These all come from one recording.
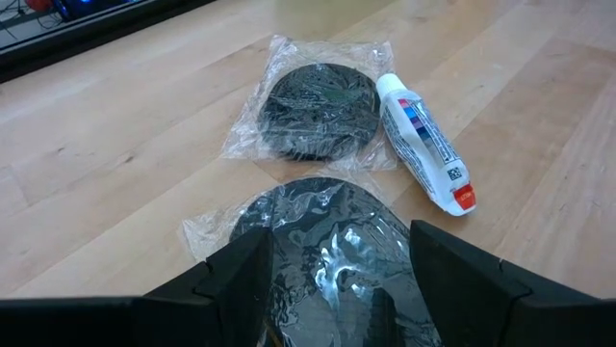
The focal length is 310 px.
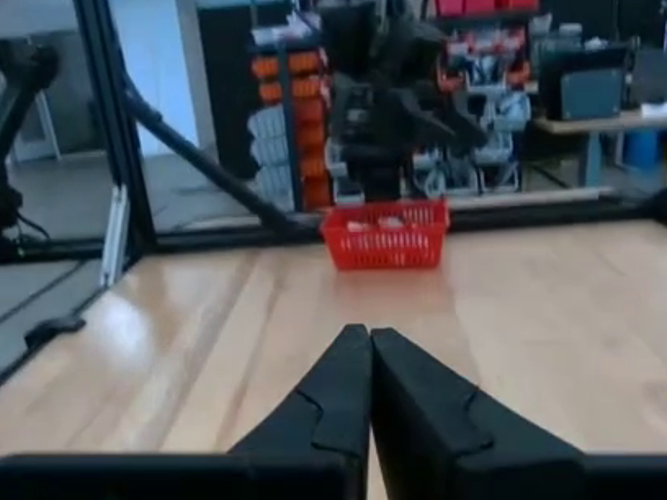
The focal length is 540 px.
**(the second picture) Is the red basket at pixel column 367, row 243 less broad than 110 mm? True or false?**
false

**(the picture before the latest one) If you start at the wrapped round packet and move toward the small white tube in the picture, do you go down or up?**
up

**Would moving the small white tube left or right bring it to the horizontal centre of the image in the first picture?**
left

